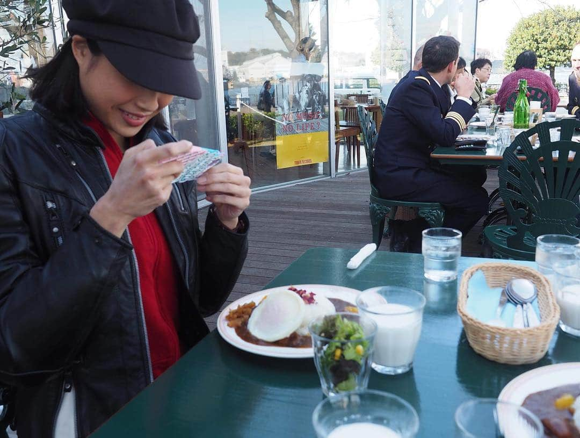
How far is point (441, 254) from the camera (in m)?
1.384
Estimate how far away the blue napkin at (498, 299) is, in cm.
116.0
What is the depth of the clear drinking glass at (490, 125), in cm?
396.8
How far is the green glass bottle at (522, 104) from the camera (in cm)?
378.3
